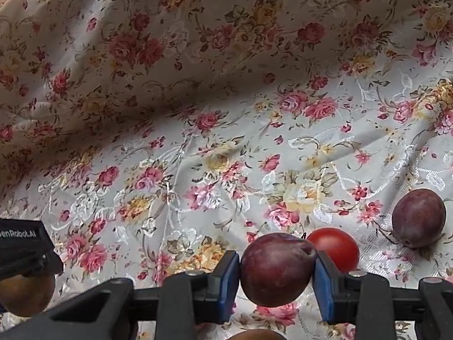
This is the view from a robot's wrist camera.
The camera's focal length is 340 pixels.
Question: quick check: the floral cloth or the dark purple plum at (277, 264) closer to cam? Reply in plain English.
Answer: I'd say the dark purple plum.

Question: Can I get the width of the dark purple plum at (277, 264) (centimeters)? Reply in plain English.
Answer: About 2.6 centimeters across.

Question: Along the viewing direction, how far away is the tomato at (335, 241) (centimeters)? Reply in plain English.
Answer: It's roughly 19.7 centimeters from the lens.

